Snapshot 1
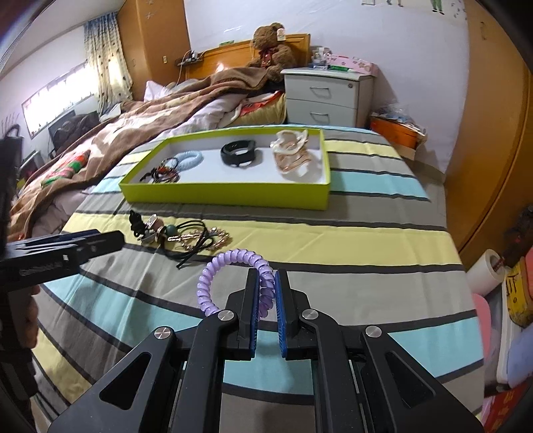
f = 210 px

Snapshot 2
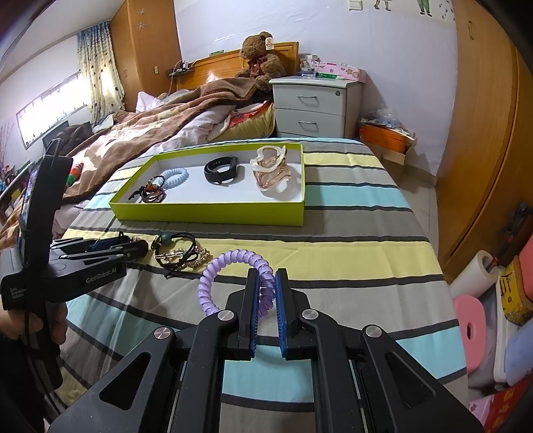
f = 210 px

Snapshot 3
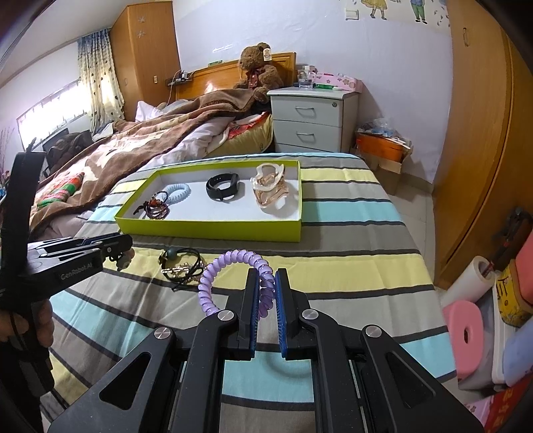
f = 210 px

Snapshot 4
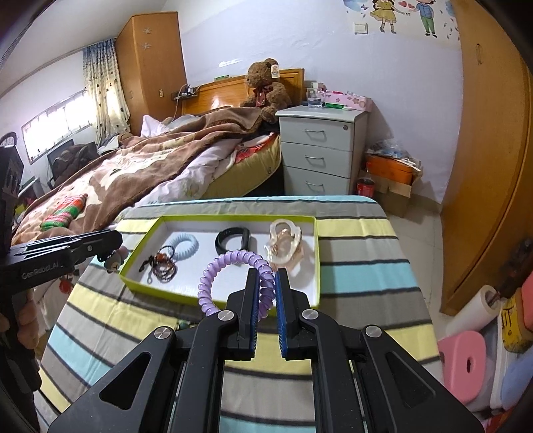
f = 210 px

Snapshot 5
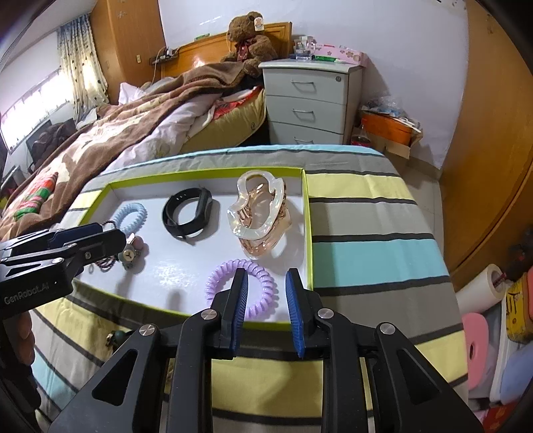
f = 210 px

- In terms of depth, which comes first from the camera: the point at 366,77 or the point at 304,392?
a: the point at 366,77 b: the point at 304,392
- b: the point at 304,392
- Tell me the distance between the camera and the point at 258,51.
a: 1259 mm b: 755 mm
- b: 755 mm
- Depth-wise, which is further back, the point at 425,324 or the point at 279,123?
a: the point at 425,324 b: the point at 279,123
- b: the point at 279,123
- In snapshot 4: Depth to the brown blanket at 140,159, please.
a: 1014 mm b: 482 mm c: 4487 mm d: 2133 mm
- a: 1014 mm
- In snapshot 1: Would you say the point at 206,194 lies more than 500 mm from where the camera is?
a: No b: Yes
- a: No
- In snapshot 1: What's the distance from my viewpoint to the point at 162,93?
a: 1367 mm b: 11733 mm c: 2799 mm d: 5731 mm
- a: 1367 mm
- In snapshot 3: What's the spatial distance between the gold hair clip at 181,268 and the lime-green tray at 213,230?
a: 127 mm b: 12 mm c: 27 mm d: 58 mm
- d: 58 mm
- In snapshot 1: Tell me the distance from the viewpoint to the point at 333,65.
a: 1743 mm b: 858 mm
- b: 858 mm
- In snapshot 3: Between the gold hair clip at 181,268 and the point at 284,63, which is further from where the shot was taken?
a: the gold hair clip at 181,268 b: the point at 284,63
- b: the point at 284,63
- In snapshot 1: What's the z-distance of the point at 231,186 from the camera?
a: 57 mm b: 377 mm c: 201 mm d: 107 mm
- c: 201 mm
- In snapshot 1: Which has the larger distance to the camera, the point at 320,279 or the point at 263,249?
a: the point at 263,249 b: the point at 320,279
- a: the point at 263,249
